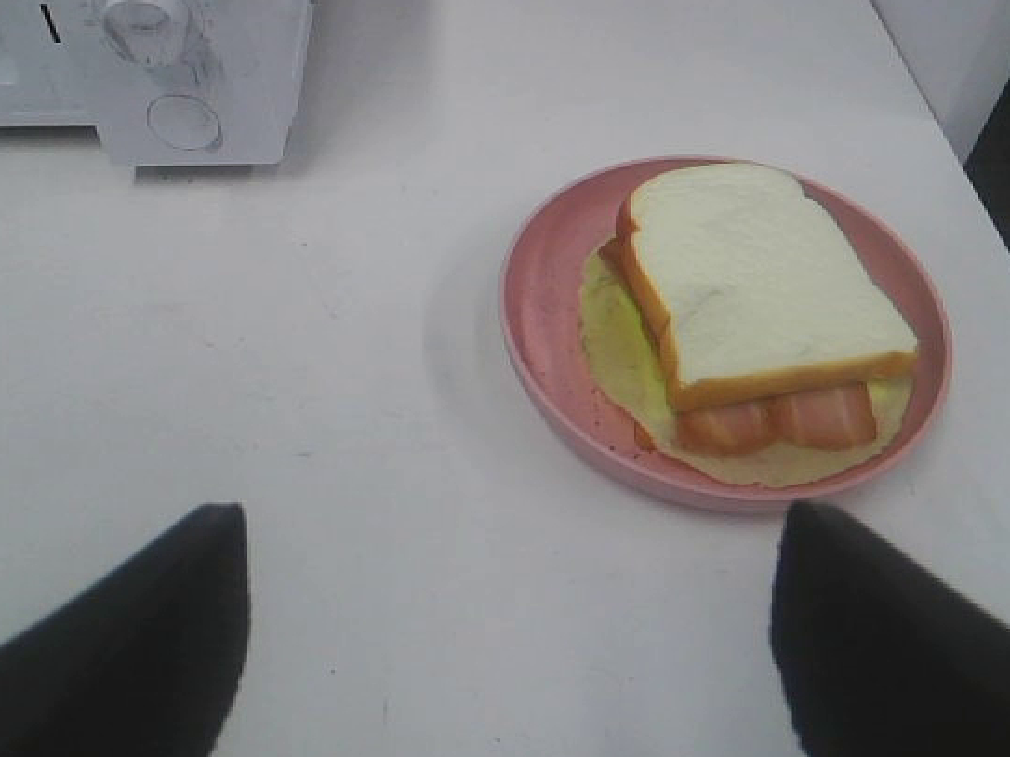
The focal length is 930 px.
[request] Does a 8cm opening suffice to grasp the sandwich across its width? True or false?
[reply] false
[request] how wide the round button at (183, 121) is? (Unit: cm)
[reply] I'd say 3.6cm.
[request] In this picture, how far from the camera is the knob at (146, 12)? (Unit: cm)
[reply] About 41.8cm from the camera.
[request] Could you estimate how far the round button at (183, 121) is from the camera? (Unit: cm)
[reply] Roughly 48.3cm from the viewpoint.
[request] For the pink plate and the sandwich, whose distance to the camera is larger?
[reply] It would be the pink plate.
